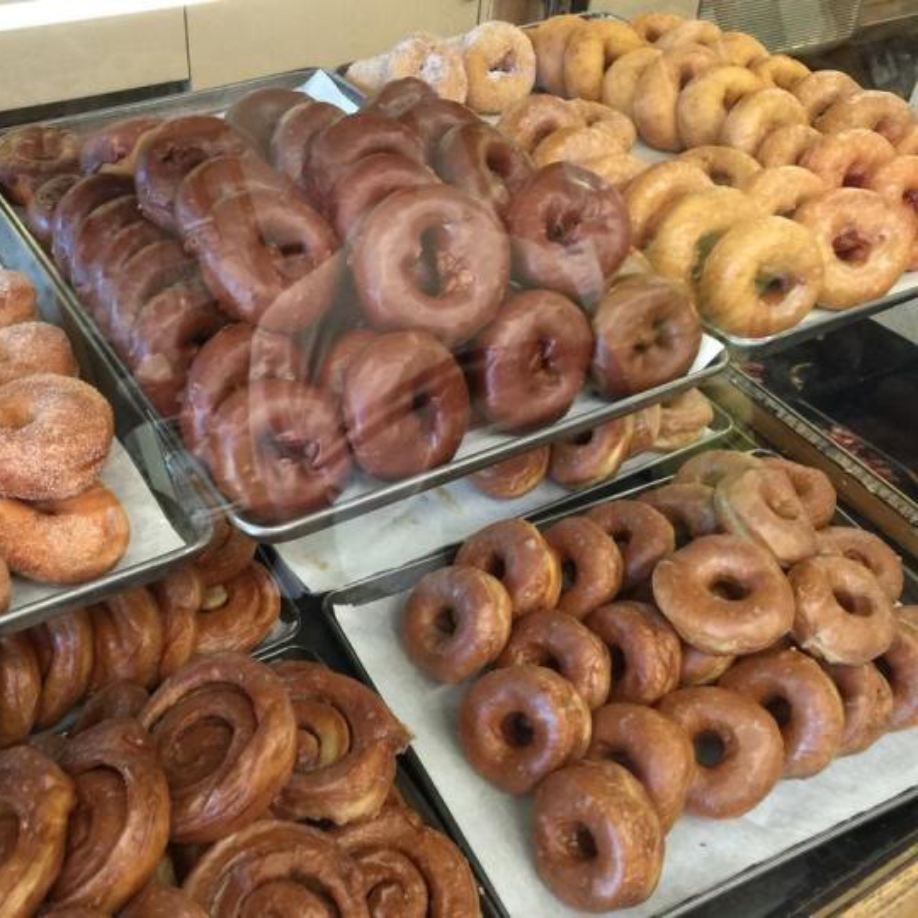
For a two-finger grasp, how wide is the donut ring at (725, 595)? Tell me briefly. Close to 3.8 inches.
1.6 inches wide hole, the chocolate glazed donut at (430, 262) pass or not No.
Checking: how far is the stainless steel tray at (373, 492) from my camera right now? Tell me briefly. 35.2 inches.
